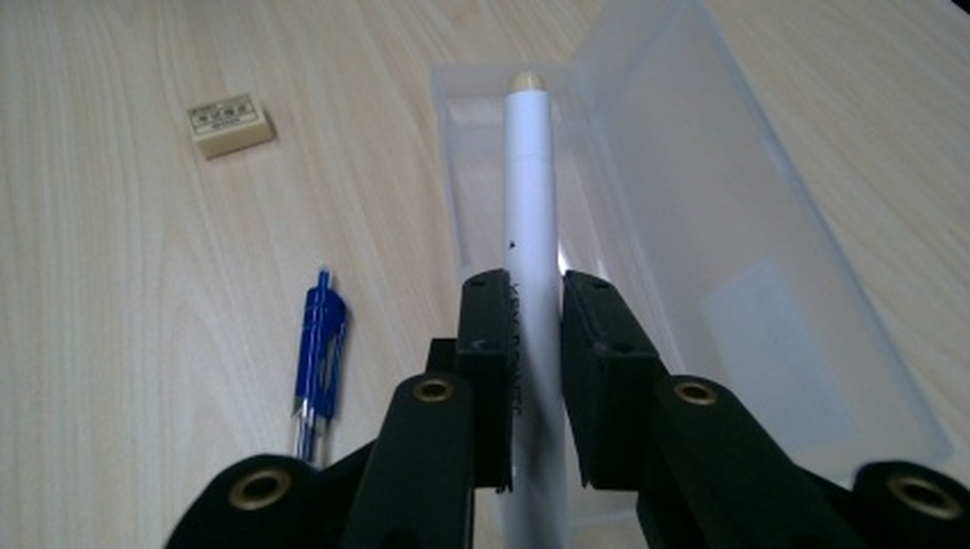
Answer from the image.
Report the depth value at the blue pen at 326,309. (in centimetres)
about 19.0 cm
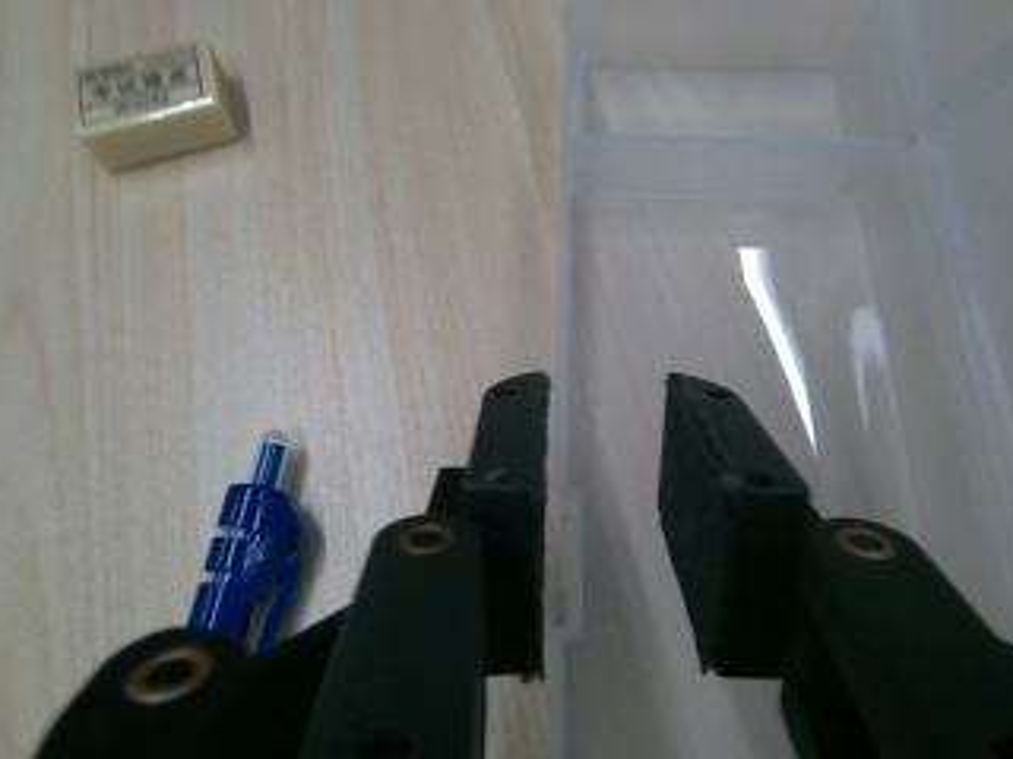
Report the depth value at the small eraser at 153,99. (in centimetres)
about 15.6 cm
